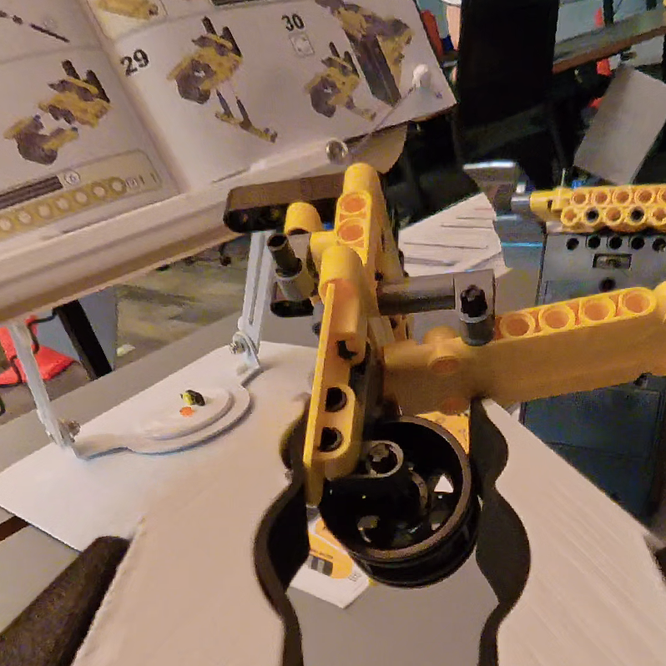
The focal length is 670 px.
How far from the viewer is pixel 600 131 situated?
3.205 meters

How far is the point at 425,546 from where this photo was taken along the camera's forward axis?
116 millimetres

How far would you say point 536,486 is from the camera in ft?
0.327

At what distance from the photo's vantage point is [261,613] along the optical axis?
0.078 meters

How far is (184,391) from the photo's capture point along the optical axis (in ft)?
1.626

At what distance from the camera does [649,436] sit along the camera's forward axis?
0.776 feet

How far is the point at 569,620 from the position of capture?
0.073 m

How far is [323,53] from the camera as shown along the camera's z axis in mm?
390
